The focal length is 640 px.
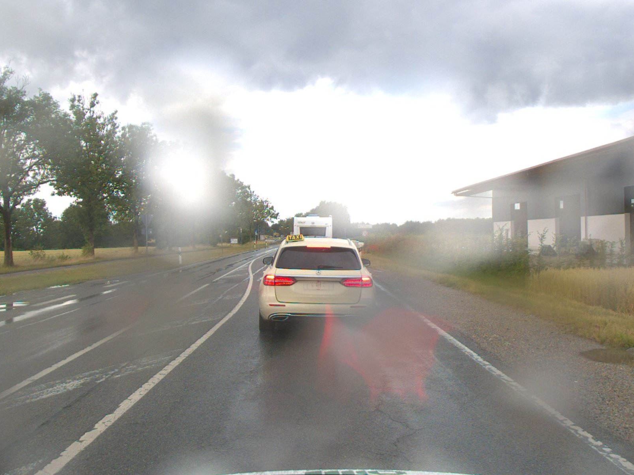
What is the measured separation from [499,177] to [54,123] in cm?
4290

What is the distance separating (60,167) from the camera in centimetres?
4053

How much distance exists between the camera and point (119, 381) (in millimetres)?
6693

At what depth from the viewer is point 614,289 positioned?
52.3 ft

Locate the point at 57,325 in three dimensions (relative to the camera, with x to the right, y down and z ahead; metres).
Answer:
(-4.56, 1.49, 11.31)

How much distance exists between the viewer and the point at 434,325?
1103 centimetres

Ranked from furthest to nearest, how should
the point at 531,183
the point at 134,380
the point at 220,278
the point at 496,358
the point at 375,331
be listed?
1. the point at 531,183
2. the point at 220,278
3. the point at 375,331
4. the point at 496,358
5. the point at 134,380

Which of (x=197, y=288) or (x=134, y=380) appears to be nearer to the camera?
(x=134, y=380)

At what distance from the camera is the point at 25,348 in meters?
8.95

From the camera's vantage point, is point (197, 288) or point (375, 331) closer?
point (375, 331)

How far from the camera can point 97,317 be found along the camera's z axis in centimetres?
1207

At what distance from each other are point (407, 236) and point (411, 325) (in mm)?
40497

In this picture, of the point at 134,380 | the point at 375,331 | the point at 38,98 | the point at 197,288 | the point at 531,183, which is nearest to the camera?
the point at 134,380

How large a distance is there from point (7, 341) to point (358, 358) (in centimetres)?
491

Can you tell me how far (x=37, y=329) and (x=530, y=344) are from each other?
821 cm

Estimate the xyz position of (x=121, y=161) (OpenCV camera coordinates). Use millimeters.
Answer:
(-16276, -6044, 53244)

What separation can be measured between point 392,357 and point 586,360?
2.60 m

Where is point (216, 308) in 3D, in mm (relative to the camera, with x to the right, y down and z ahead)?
(-2105, 1425, 13478)

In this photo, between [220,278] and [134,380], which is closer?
[134,380]

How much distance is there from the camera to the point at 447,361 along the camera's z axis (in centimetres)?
801

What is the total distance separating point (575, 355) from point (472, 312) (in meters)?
4.10

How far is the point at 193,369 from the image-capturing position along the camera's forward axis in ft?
24.3

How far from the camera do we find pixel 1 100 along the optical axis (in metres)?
36.4
